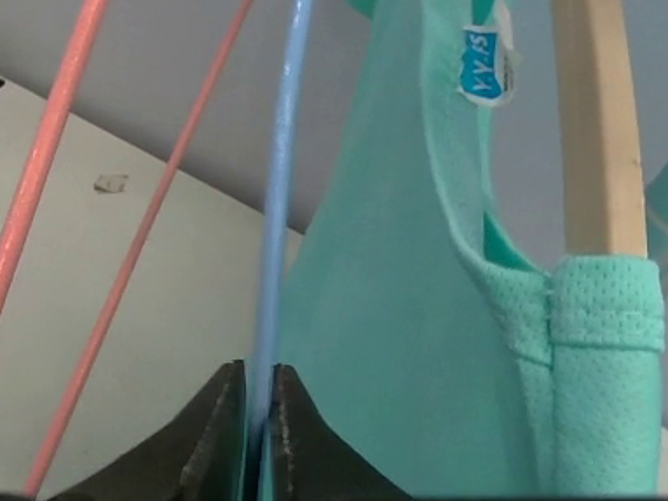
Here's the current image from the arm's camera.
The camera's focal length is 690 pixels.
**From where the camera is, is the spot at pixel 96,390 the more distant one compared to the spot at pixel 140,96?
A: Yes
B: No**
B

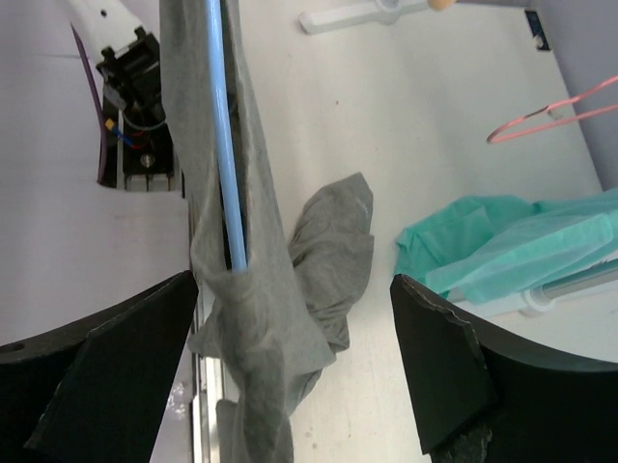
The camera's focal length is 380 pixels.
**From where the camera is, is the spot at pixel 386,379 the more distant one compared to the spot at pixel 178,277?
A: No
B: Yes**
B

